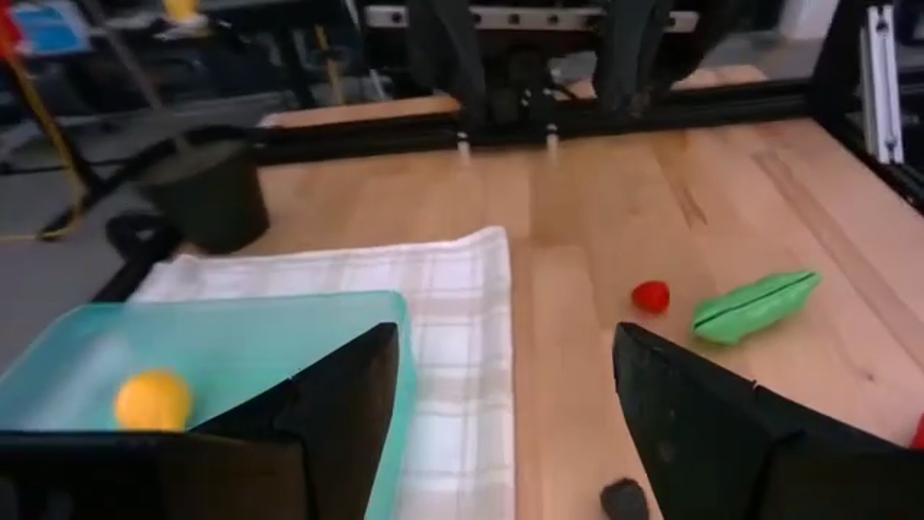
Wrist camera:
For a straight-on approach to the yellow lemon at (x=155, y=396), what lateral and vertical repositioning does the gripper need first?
The move is 8.2 in left and 4.9 in down.
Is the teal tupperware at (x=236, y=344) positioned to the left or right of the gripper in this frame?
From what I can see, left.
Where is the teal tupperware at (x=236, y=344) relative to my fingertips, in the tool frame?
The fingertips will meet the teal tupperware at (x=236, y=344) after a gripper-frame move of 7.1 in left, 4.6 in down and 8.0 in forward.
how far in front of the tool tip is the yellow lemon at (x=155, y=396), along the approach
6.0 in ahead.
